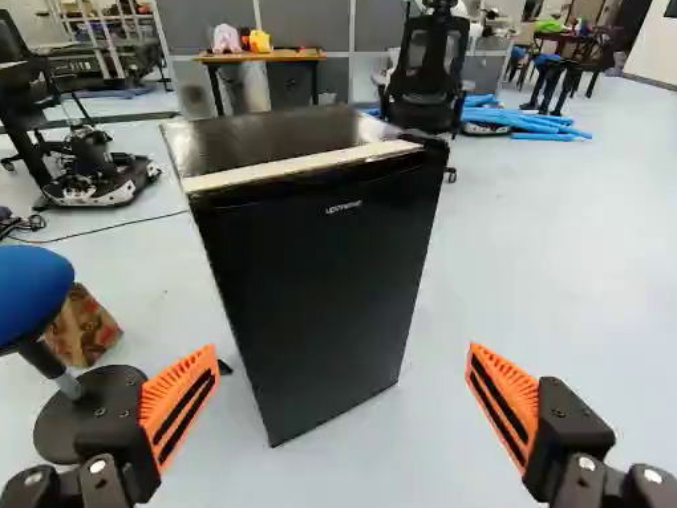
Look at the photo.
Prompt: How much is the distance from the black fridge near (353, 235) to pixel (51, 300)? (Unit: m)
Response: 0.59 m

Prompt: The black fridge near (353, 235) is how far from the camera? (Unit: m)
Response: It's about 0.58 m away.

Prompt: Is it the case that pixel (267, 244) lies farther from the camera than pixel (402, 15)?
Response: no

Prompt: If you stretched a string from pixel (360, 51) straight to pixel (267, 244), how long would it be? (Unit: m)
Response: My estimate is 3.18 m.

Prompt: Pixel (25, 190) is it farther from camera than pixel (360, 51)?
Response: no

Prompt: which one closer to camera, pixel (270, 31) or pixel (448, 61)?
Response: That's pixel (448, 61).

Prompt: What's the distance between pixel (402, 15) and pixel (270, 31)? (Unit: m)
Response: The distance is about 1.19 m.

Prompt: How far back from the lens is pixel (51, 300)? (Unit: m)
Response: Close to 0.59 m.

